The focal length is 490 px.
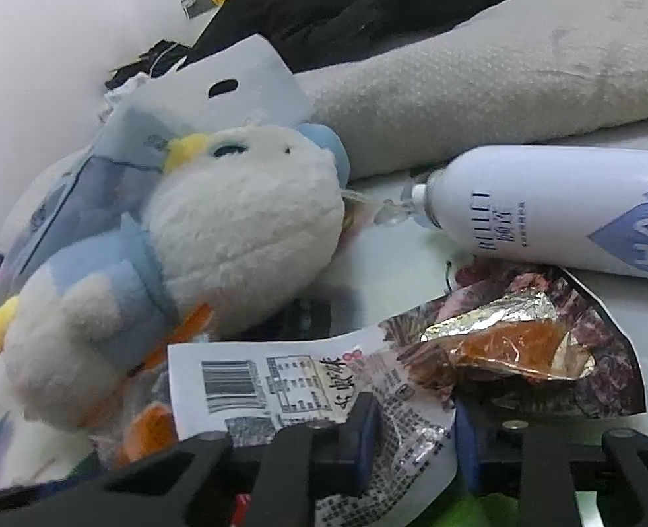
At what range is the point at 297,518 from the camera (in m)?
0.063

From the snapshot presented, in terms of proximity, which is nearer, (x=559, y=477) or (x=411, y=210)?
(x=559, y=477)

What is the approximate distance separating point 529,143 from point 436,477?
0.271 m

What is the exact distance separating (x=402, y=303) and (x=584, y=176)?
0.365 ft

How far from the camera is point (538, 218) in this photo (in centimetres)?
20.2

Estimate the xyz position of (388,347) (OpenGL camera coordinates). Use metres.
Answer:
(0.020, -0.026, -0.150)

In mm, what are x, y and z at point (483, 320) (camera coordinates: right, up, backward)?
(47, -17, -140)

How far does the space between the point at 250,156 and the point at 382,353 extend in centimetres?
14.4

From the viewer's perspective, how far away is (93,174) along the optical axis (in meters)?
0.248

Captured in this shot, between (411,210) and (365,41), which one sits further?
(365,41)

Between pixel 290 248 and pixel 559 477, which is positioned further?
pixel 290 248

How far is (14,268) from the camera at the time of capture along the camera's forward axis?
257 mm

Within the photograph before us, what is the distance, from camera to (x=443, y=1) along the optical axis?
0.437m

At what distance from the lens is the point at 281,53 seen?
508mm

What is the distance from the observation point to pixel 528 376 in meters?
0.124

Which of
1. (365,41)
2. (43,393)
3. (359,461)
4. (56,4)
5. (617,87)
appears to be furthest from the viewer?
(56,4)

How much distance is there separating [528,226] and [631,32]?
22.2 cm

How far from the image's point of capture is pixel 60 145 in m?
1.380

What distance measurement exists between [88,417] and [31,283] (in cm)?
7.9

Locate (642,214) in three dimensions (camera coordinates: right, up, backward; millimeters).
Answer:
(127, 22, -166)

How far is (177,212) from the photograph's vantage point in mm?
235

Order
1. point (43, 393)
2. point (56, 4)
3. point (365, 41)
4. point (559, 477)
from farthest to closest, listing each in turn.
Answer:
point (56, 4), point (365, 41), point (43, 393), point (559, 477)

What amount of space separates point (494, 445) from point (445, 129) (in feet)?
0.909
